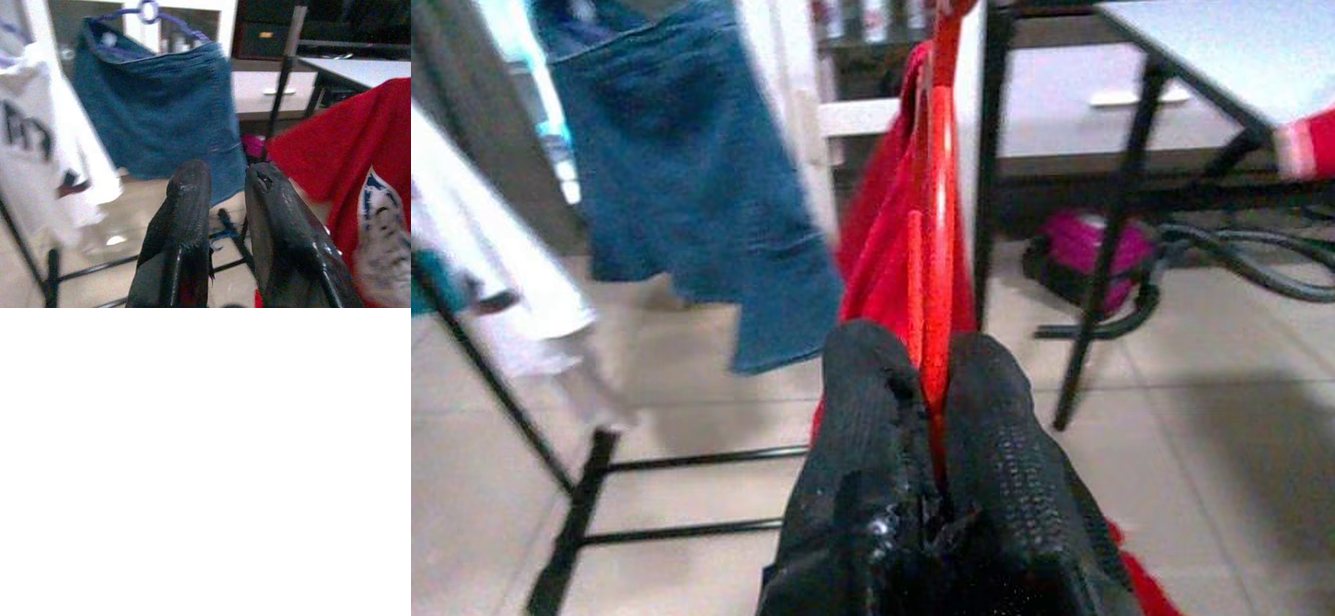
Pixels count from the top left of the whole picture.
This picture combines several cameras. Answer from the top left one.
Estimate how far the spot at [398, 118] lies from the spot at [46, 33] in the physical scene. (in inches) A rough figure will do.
39 in.
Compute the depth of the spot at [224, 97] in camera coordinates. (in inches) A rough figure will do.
19 in.
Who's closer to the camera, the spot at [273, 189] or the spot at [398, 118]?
The spot at [273, 189].
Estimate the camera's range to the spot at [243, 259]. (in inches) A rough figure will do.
37 in.
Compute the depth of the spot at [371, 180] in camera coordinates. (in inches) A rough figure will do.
15 in.
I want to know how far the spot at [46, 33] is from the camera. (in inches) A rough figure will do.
33 in.
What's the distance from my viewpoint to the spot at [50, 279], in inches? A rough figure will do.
31 in.
